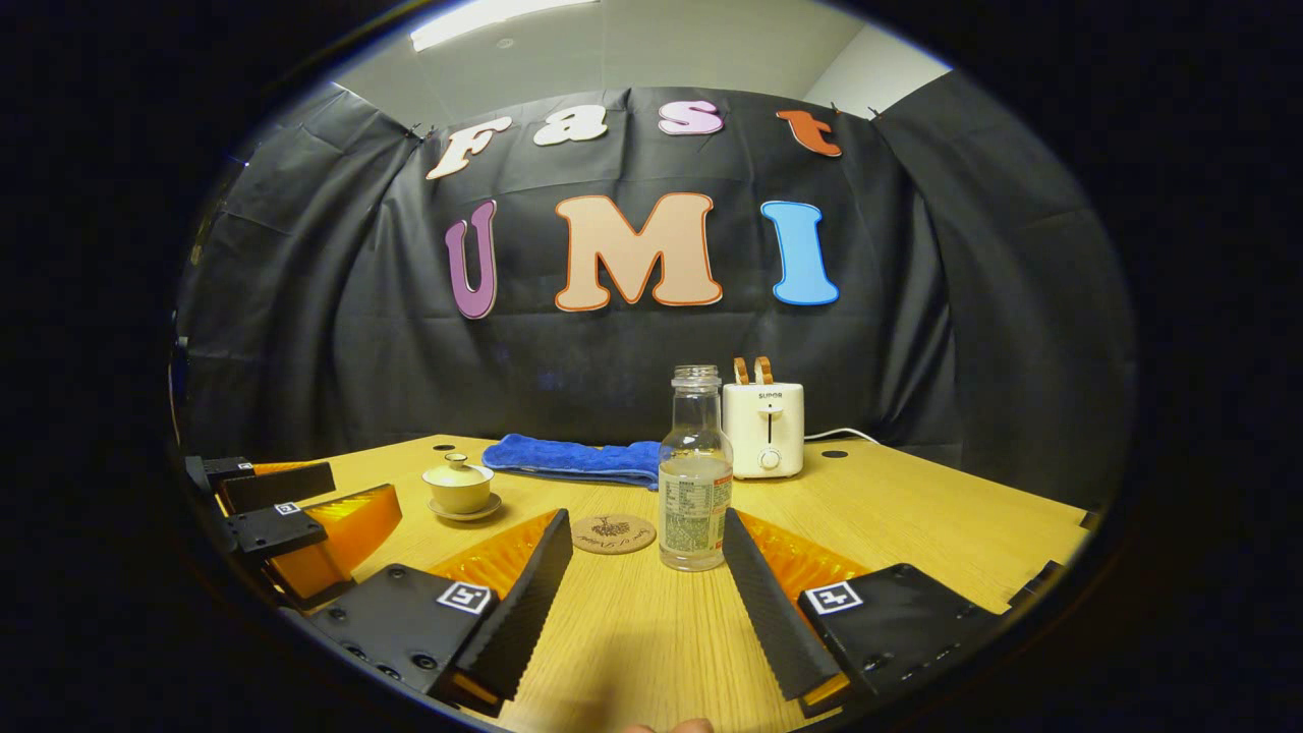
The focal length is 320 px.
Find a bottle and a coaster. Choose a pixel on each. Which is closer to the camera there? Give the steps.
Bottle: at (694, 454), depth ~ 25.9 cm
Coaster: at (608, 532), depth ~ 34.2 cm
Depths: 25.9 < 34.2
Answer: bottle
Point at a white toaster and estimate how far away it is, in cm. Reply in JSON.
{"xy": [761, 405], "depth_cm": 51.8}
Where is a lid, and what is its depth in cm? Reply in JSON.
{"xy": [454, 474], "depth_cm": 34.9}
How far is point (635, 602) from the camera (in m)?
0.206
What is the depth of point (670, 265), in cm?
75.4
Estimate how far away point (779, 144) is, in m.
0.736
